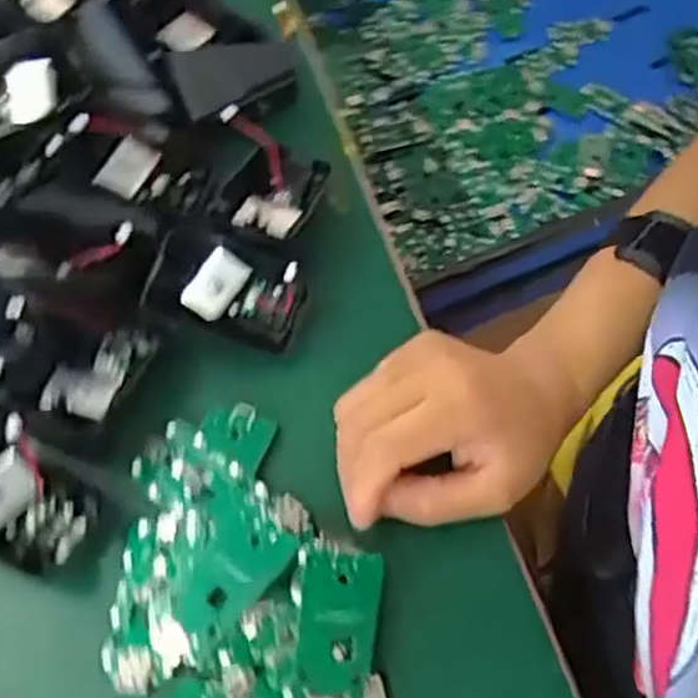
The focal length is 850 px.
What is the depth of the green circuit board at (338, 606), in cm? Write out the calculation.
Edges: (341, 542), (321, 695)
Actual size: about 6.1 cm
Apparent size = sqrt((341 - 321)^2 + (695 - 542)^2) = 154 px
Depth = focal length * actual size / apparent size = 850 * 6.1 / 154 = 33.7 cm
